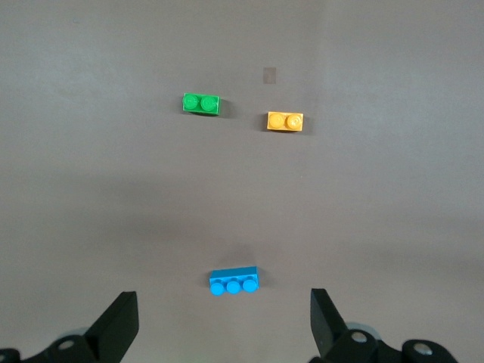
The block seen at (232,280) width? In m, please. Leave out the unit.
0.050
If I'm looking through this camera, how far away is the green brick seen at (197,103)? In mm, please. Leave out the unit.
516
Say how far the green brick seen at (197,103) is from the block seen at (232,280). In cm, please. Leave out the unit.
33.7
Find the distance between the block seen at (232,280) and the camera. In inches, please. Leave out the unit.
22.4
